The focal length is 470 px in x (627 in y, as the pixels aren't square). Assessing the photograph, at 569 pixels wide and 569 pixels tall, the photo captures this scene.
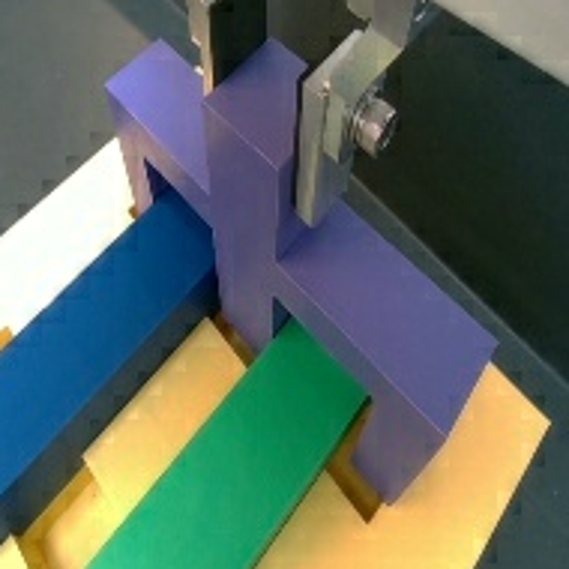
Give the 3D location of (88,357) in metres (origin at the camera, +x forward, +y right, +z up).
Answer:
(0.180, -0.077, -0.022)

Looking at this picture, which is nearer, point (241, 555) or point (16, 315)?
point (241, 555)

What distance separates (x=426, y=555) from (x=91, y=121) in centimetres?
29.1

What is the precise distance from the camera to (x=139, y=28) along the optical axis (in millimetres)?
363

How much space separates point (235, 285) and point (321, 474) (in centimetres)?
6.8

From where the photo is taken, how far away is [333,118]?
0.114 meters

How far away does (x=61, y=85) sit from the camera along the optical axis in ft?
1.103

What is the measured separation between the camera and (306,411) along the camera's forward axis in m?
0.178

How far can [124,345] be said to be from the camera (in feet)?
0.600

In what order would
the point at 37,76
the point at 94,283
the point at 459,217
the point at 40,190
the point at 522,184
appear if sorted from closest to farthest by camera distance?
the point at 94,283 → the point at 522,184 → the point at 459,217 → the point at 40,190 → the point at 37,76

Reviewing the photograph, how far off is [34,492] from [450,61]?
0.801ft

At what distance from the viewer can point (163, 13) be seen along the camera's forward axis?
371 mm

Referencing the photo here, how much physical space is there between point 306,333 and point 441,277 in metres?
0.139

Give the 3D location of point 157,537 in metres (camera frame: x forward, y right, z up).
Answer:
(0.159, -0.043, -0.065)

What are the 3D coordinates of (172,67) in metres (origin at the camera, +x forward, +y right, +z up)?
(0.191, -0.048, 0.069)

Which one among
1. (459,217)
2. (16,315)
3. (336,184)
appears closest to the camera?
(336,184)

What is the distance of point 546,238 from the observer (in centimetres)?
24.9

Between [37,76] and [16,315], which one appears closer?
[16,315]

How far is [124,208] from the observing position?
236 mm

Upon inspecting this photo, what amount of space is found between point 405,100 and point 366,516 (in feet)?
0.562

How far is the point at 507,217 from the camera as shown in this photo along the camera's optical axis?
0.848ft

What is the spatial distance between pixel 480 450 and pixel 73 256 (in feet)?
0.649

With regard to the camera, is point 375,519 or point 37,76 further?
point 37,76
